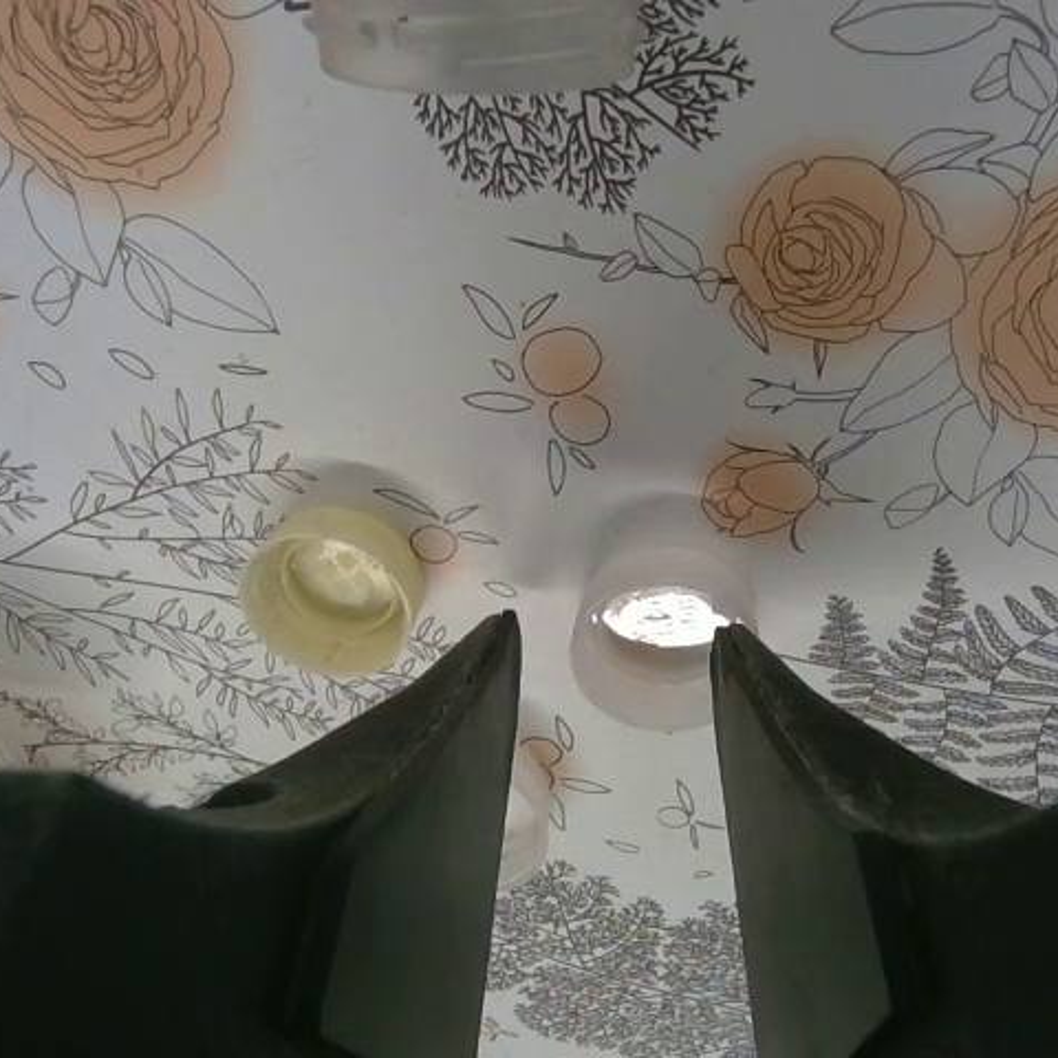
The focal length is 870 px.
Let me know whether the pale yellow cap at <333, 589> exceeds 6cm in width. Nope.
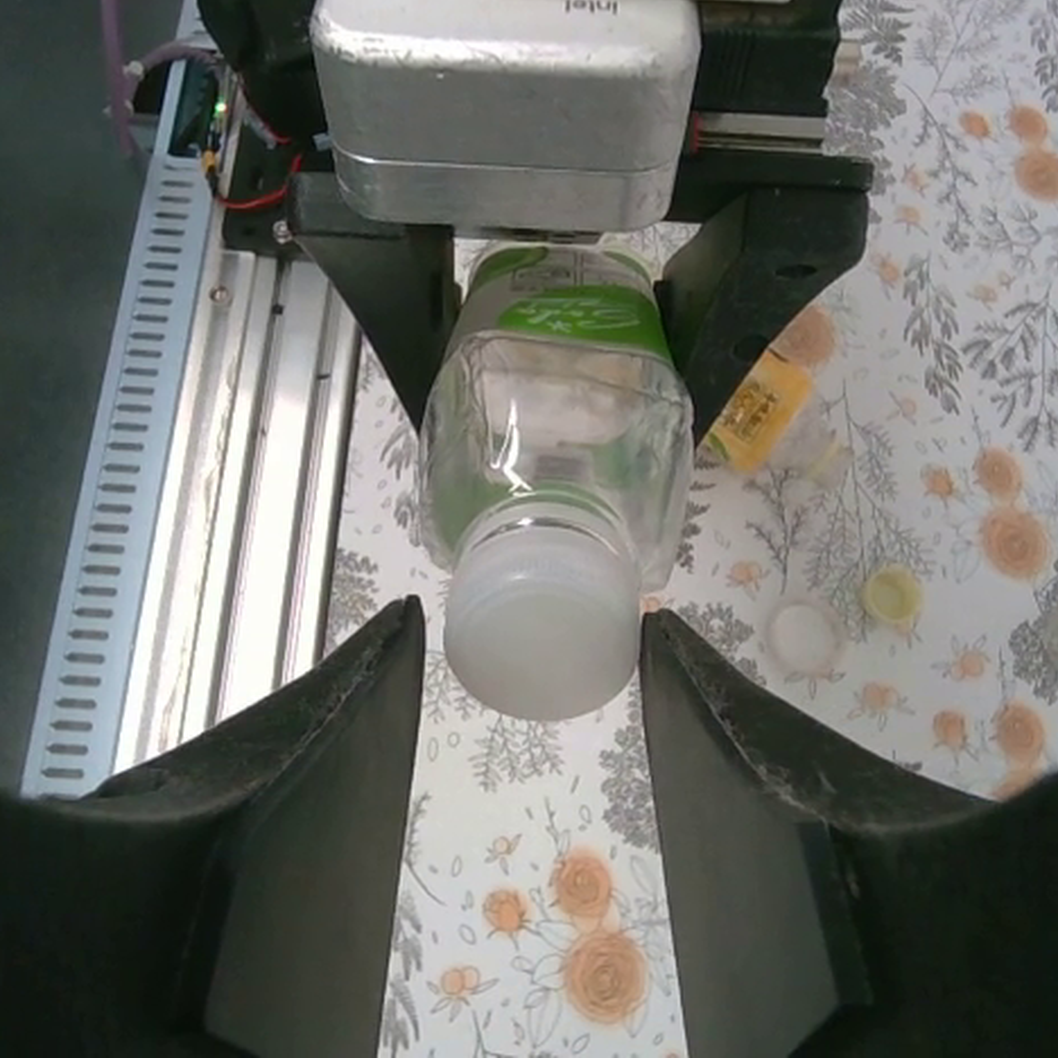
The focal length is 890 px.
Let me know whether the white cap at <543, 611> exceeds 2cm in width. Yep.
